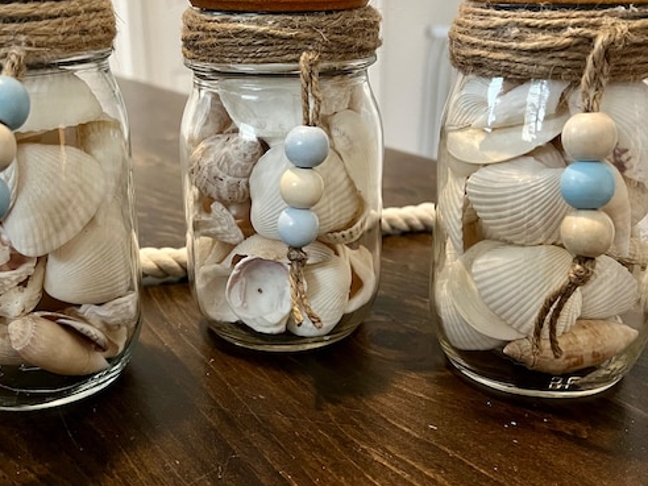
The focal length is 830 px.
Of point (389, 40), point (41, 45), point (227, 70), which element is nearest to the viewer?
point (41, 45)

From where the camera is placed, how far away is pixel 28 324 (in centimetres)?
38

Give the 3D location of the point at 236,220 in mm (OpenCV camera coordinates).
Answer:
(-49, -13, 462)

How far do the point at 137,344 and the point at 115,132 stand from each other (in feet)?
0.44

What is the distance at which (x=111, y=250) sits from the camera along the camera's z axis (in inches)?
16.2

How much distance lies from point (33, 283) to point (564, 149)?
254mm

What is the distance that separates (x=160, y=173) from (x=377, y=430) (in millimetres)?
534

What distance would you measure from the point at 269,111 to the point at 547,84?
15cm

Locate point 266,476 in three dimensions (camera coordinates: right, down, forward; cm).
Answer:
(-3, 10, 36)

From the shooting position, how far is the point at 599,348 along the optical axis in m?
0.42

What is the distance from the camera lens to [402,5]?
2.09 meters

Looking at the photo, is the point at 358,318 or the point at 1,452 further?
the point at 358,318

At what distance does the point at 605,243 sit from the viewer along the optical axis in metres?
0.36

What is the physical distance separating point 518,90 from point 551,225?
7 centimetres

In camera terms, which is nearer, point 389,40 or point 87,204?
point 87,204

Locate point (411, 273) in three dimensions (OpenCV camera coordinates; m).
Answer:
(0.06, 0.02, 0.61)

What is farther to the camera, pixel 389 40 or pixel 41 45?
pixel 389 40

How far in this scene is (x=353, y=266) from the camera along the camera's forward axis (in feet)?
1.60

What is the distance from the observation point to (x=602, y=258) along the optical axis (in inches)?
16.2

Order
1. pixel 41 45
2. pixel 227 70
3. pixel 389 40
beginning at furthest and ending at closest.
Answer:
1. pixel 389 40
2. pixel 227 70
3. pixel 41 45

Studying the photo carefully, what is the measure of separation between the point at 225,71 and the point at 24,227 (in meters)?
0.14

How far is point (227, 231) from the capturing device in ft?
1.53

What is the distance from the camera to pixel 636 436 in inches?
15.7
